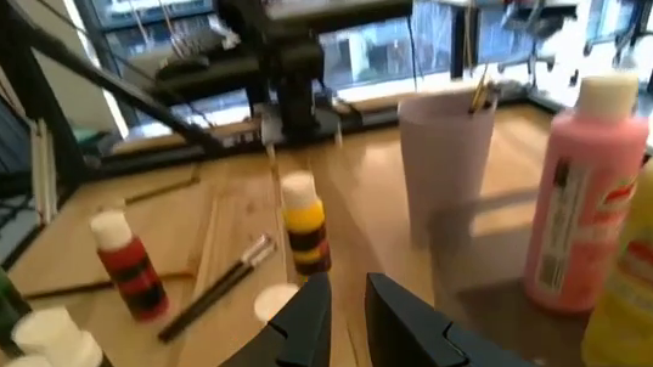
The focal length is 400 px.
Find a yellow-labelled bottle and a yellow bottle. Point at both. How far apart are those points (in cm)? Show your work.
Yellow-labelled bottle: pixel (303, 205), depth ≈ 30.6 cm
Yellow bottle: pixel (641, 329), depth ≈ 19.6 cm
Offset in the image plane ≈ 18.6 cm
Depth offset = 30.6 - 19.6 = 11.0 cm
Total distance = √(offset in the image plane² + depth offset²) = √(18.6² + 11.0²) = 21.6 cm
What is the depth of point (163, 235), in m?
0.454
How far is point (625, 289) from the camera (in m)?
0.196
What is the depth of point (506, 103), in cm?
62.3
